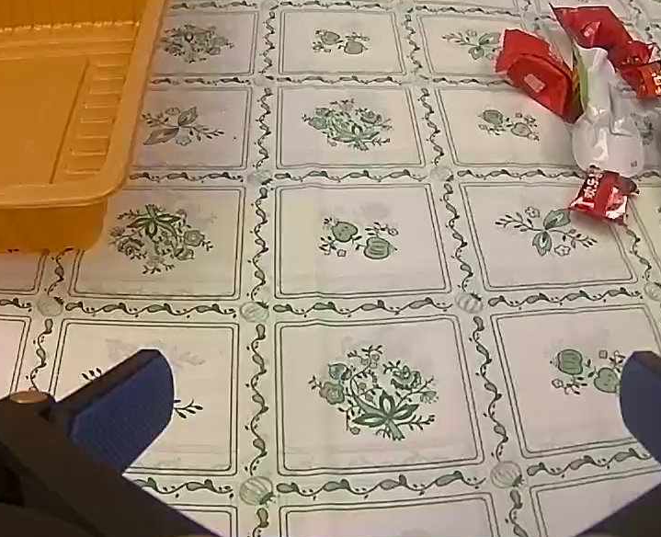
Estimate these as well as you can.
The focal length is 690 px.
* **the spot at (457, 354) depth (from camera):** 0.307 meters.
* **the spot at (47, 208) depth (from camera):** 0.269 meters.
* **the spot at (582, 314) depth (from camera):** 0.321 meters.
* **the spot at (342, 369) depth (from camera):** 0.302 meters.
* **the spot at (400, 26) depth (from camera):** 0.470 meters.
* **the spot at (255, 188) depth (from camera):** 0.367 meters.
